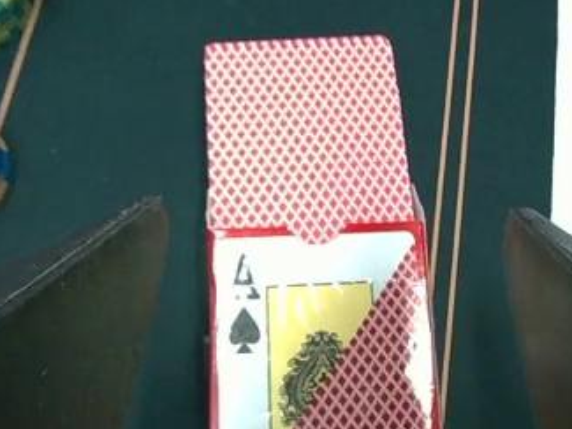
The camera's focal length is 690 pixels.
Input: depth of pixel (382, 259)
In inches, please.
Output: 8.2
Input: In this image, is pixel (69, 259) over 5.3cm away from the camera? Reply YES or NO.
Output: YES
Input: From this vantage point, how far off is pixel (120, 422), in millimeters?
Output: 134
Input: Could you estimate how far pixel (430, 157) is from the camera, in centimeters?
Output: 23.9
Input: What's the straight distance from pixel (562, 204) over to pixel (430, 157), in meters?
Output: 0.050
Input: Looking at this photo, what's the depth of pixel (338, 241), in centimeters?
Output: 20.9
